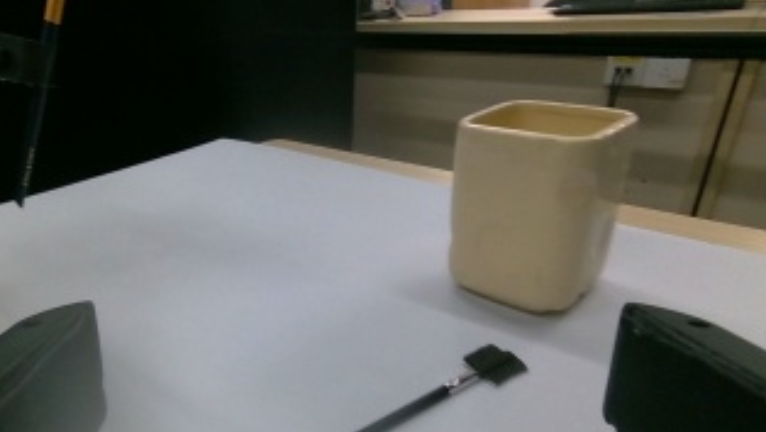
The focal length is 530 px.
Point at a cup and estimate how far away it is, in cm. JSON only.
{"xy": [542, 152], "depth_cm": 27.6}
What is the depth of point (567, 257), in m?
0.30
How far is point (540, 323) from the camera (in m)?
0.32
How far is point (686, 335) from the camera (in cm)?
7.5
